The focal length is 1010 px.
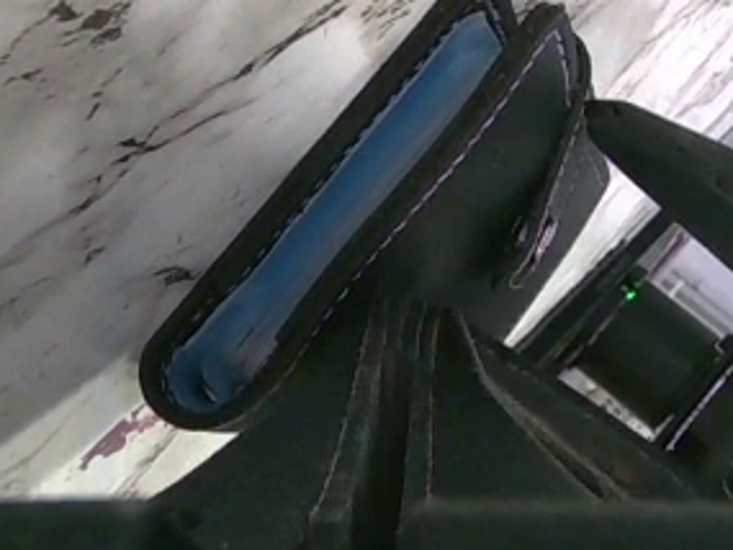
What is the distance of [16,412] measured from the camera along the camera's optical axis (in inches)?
4.88

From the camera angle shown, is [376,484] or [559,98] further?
[559,98]

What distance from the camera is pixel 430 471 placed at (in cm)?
8.5

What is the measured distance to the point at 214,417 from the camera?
14.2 centimetres

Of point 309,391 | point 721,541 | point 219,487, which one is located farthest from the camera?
point 309,391

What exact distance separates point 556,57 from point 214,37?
0.225ft

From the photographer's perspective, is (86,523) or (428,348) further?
(428,348)

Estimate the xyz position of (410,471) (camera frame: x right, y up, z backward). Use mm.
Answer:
(4, -16, -86)

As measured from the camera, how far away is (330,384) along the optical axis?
0.109 metres

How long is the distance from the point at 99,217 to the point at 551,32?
7.3 centimetres

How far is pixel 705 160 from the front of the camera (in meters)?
0.165

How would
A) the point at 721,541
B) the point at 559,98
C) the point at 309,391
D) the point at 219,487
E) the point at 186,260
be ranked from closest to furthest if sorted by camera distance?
the point at 721,541, the point at 219,487, the point at 309,391, the point at 186,260, the point at 559,98

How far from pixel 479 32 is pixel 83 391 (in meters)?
0.073

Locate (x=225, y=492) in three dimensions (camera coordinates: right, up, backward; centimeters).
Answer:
(-1.1, -1.7, -8.1)

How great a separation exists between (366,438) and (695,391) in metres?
0.443

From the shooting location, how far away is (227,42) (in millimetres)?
103

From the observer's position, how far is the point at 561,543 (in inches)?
1.32

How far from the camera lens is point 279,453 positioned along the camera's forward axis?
9.1 cm

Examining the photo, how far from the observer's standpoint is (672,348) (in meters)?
0.507

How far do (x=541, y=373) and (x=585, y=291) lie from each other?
354 millimetres

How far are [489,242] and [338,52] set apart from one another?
0.206 feet

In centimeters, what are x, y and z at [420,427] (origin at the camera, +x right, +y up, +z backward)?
(0.5, -1.4, -9.6)
